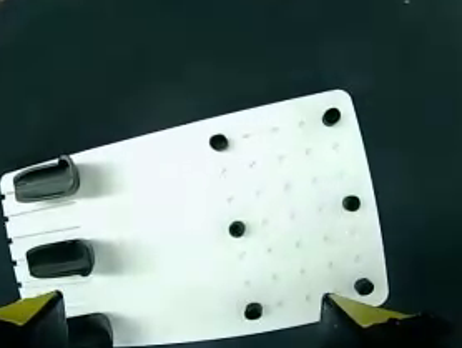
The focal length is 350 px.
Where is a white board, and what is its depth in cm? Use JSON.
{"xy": [158, 202], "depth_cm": 25.2}
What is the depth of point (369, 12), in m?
0.23
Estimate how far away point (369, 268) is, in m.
0.22
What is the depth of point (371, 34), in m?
0.23
